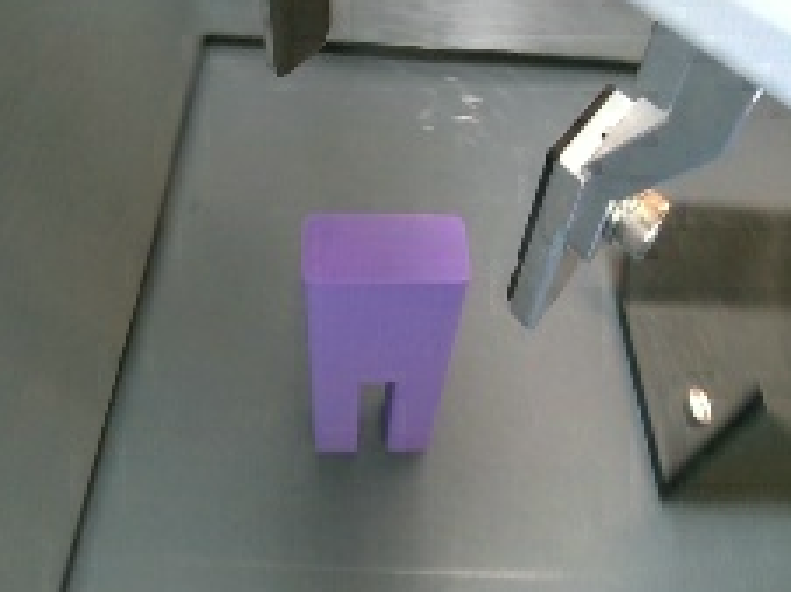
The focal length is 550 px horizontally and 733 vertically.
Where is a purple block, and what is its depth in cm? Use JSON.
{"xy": [386, 296], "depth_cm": 17.3}
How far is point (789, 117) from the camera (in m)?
0.364
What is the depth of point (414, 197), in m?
0.318
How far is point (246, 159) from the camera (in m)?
0.327
